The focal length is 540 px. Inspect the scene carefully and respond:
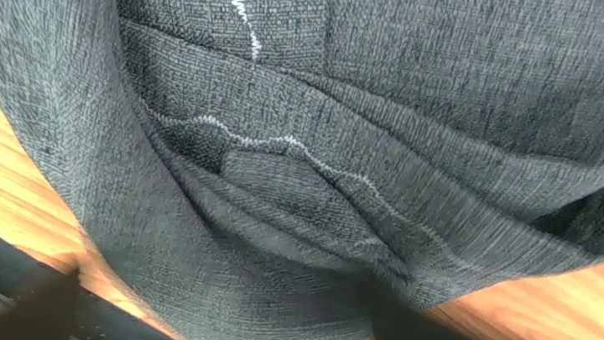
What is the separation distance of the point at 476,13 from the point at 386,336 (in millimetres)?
83

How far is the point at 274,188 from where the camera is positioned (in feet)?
0.497

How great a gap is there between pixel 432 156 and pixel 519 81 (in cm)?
3.0

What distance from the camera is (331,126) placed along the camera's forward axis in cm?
14.6

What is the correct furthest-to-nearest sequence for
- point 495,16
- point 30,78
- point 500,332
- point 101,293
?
point 101,293
point 495,16
point 30,78
point 500,332

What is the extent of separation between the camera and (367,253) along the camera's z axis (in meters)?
0.156

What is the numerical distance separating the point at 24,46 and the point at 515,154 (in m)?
0.125

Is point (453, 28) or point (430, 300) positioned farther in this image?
point (453, 28)

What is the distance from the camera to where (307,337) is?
15.3 cm

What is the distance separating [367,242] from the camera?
6.06 inches

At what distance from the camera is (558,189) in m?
0.147

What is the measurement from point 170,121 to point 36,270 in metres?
0.079

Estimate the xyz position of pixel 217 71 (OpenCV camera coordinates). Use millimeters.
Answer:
(-23, -26, 143)

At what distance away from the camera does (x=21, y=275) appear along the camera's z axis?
17.6cm

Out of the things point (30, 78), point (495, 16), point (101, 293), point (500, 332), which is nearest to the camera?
point (500, 332)

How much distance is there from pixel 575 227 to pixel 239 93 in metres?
0.098

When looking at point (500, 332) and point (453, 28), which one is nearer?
point (500, 332)

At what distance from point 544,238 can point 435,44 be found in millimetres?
57

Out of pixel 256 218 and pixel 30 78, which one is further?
pixel 256 218

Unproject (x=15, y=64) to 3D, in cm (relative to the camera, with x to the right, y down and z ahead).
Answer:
(-7.0, -2.6, 12.5)

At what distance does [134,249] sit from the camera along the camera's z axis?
0.149 metres

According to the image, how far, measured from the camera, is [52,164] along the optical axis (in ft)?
0.453

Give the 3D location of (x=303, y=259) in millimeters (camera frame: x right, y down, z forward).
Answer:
(0, 26, 156)
